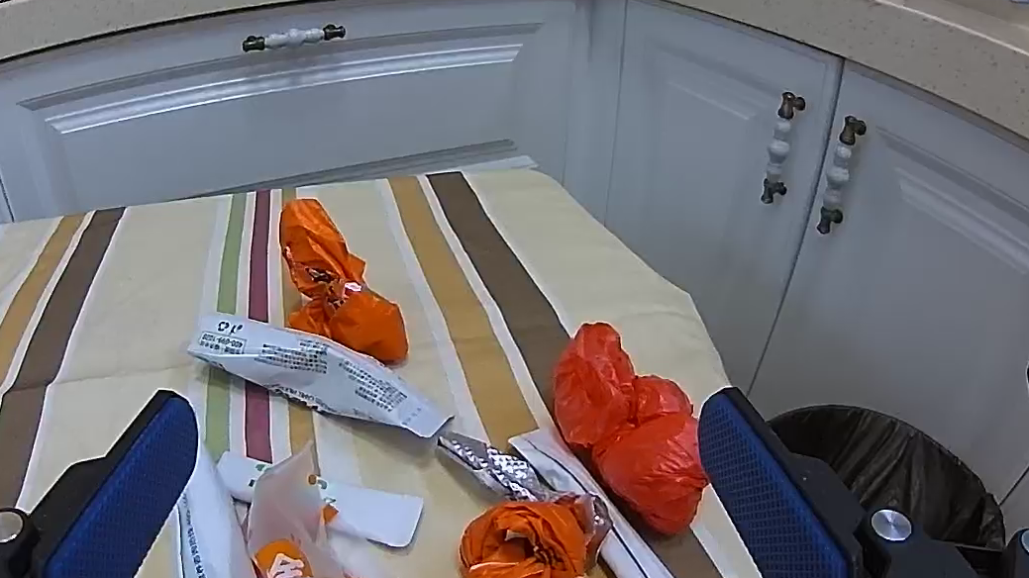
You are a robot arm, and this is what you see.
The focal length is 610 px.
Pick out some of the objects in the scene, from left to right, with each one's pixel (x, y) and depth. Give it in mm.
white plastic packet: [316, 371], 268 mm
orange plastic bag: [339, 307], 288 mm
red plastic bag: [594, 376], 238 mm
orange plastic bag: [640, 433], 212 mm

